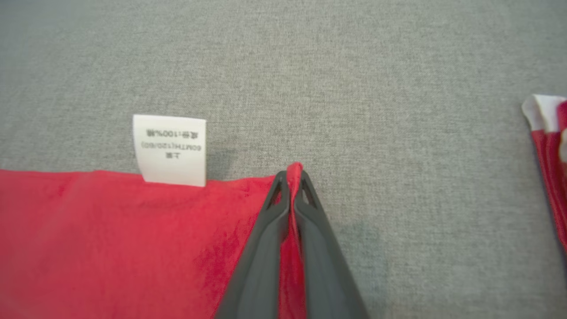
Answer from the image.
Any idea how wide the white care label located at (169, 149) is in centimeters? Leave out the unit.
2.8
